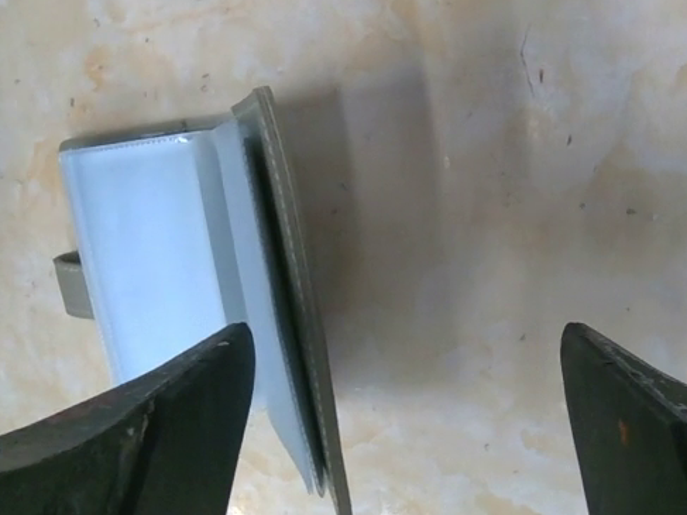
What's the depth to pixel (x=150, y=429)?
0.094 m.
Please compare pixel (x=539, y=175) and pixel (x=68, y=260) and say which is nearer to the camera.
Pixel (x=539, y=175).
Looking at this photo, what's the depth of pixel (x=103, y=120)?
0.234 m.
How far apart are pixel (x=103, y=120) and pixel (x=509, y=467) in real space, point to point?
0.187 m.
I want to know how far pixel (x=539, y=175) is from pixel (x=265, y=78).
0.092 m.
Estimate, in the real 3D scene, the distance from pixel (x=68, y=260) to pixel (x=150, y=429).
0.172 m.
